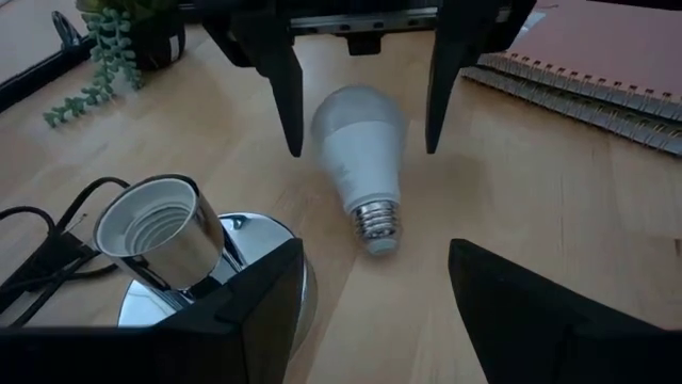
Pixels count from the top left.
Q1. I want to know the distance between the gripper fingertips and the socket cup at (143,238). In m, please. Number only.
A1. 0.089

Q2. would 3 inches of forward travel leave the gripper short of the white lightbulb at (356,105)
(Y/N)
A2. Y

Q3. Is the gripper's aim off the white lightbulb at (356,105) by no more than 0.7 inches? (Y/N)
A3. N

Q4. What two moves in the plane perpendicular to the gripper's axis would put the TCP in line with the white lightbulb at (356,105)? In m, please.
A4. 0.004 left; 0.037 up

